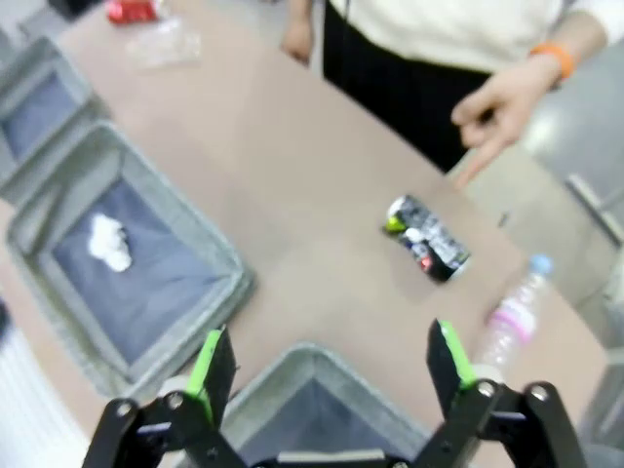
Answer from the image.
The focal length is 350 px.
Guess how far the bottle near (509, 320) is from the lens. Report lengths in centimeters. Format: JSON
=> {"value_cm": 36.5}
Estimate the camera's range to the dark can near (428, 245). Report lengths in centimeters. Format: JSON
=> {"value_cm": 39.8}
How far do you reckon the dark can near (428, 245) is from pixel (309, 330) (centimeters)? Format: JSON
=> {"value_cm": 16.9}
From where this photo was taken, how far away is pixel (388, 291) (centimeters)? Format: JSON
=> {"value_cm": 41.8}
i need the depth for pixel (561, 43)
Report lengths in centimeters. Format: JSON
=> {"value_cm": 30.4}
